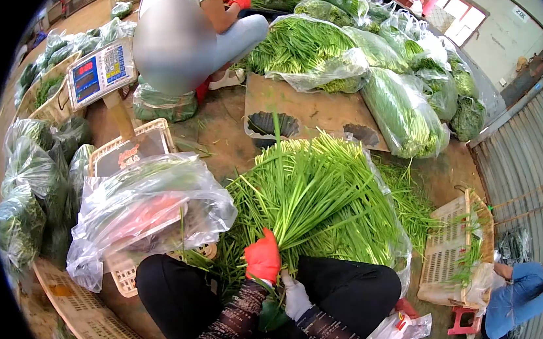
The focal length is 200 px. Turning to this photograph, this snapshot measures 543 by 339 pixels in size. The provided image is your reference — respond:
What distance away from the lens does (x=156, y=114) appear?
33.36 inches

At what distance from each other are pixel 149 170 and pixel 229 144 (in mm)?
475

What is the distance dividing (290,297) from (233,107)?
91.0cm

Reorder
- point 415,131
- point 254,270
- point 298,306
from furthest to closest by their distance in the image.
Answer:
1. point 415,131
2. point 254,270
3. point 298,306

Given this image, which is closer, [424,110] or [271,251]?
[271,251]

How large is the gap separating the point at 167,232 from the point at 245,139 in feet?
1.848

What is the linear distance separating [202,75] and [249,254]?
685mm

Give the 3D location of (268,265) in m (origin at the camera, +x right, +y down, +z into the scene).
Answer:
(-0.012, 0.213, 0.410)

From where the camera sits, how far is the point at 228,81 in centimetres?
103.2

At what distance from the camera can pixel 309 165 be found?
0.664 metres

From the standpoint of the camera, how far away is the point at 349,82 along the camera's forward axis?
942 mm

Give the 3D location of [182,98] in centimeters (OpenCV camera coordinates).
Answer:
(-42.3, -33.1, 84.0)

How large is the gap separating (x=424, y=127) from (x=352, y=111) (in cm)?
40.6

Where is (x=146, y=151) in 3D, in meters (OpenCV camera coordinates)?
(-0.401, -0.060, 0.548)

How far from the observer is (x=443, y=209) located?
0.833 meters

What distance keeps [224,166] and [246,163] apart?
3.78 inches

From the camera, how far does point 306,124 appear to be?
896mm

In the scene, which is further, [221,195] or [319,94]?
[319,94]

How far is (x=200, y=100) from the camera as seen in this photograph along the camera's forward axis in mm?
961

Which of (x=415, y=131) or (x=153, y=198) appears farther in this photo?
(x=415, y=131)

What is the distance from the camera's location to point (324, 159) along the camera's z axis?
679 mm

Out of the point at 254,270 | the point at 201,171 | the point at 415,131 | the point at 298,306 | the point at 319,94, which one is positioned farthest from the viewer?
the point at 319,94

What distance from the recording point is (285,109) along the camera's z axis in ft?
2.969
